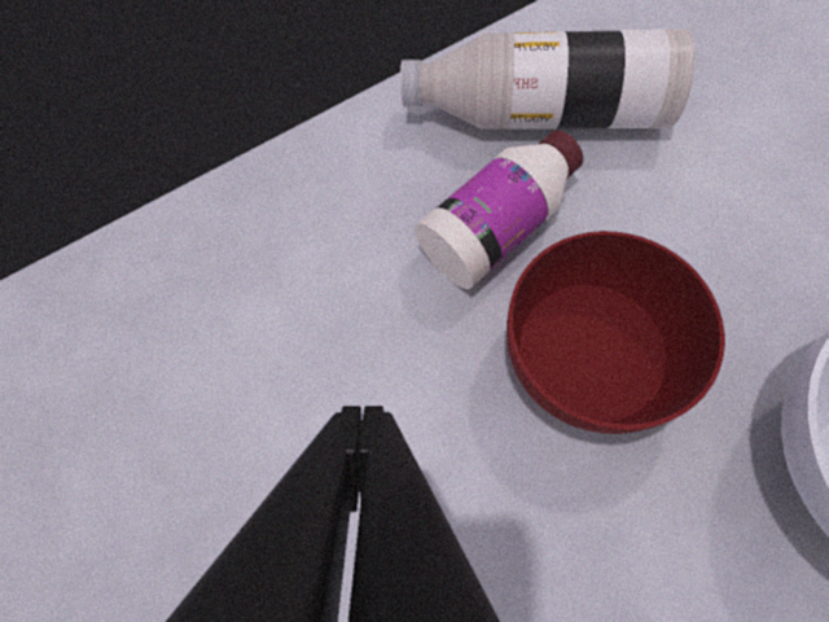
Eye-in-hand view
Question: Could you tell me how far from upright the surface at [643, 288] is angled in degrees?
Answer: Around 19°

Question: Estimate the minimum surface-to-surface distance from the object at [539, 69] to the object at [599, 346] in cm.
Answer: Around 10.1 cm

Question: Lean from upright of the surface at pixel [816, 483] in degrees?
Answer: Around 3°

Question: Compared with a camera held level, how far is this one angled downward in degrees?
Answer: Around 68°

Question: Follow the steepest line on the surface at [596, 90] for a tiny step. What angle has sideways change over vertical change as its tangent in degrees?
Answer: Around 36°

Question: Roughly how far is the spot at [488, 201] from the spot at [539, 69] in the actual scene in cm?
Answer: Around 9.9 cm

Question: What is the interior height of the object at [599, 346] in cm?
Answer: Around 4.8 cm

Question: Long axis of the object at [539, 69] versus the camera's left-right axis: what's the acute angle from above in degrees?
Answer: Around 3°

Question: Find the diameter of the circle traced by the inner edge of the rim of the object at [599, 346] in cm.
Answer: Around 10.4 cm

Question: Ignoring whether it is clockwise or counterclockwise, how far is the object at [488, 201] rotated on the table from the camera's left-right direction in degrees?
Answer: Around 43°

